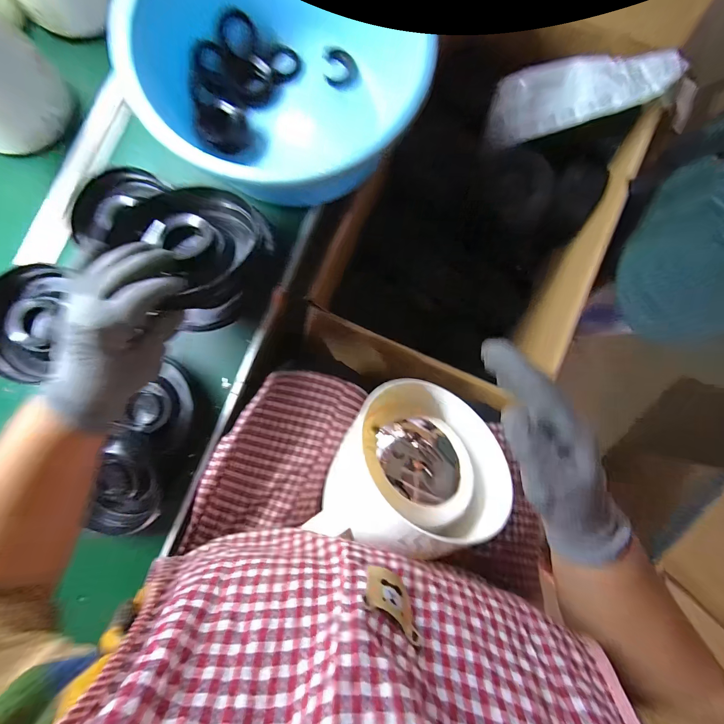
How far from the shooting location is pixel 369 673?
0.515 feet

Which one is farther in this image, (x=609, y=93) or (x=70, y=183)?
(x=609, y=93)

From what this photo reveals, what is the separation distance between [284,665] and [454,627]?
0.109 meters

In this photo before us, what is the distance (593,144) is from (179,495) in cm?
92.0

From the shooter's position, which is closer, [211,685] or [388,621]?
[211,685]

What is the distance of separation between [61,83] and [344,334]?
59.6cm

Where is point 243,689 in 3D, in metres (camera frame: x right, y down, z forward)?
(-0.059, 0.163, 0.160)

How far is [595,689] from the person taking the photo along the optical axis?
202 millimetres

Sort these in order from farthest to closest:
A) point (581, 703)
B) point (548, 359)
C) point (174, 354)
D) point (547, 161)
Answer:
point (547, 161)
point (548, 359)
point (174, 354)
point (581, 703)

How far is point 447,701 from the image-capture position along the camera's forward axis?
0.571 feet

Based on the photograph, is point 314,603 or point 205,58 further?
point 205,58

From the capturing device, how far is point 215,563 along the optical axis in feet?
0.759

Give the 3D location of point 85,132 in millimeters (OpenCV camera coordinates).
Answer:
(-416, -345, 483)

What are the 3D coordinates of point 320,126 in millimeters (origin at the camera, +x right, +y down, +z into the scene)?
(-65, -372, 506)

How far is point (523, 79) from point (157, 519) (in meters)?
0.955

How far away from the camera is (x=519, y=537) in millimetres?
366

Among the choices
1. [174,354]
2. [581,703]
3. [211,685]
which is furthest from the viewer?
[174,354]

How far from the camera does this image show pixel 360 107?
1.658 feet

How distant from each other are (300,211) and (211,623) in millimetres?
497

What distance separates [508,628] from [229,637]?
18.1cm

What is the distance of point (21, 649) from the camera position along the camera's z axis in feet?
0.667

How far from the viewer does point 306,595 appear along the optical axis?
0.207 m

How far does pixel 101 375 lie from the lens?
0.848 ft
